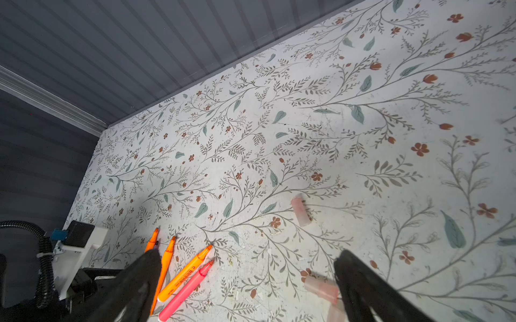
Aligning the TCP with the pink-red pen located at (197, 277) requires a shift to the left.
Counting only the direction the gripper points, the pen cap located at (326, 291) is ahead of the jaw tips by 2.4 inches.
In camera coordinates, the pink-red pen located at (197, 277) has a depth of 11.1 inches.
